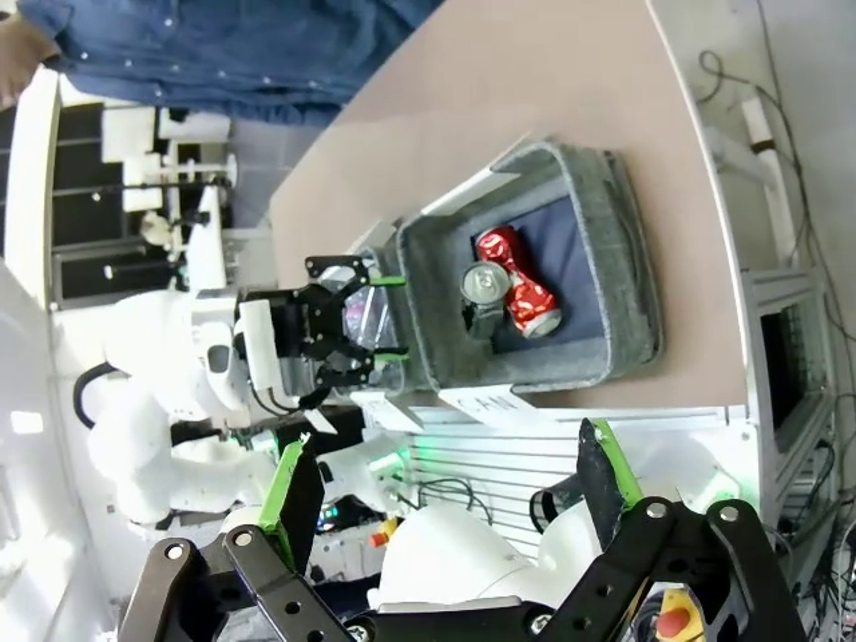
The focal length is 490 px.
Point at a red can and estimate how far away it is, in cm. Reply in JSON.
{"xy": [532, 306], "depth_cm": 53.0}
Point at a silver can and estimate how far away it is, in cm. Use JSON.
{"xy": [486, 281], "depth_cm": 53.4}
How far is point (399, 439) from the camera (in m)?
1.10
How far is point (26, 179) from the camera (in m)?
3.66
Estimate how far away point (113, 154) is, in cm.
409.9
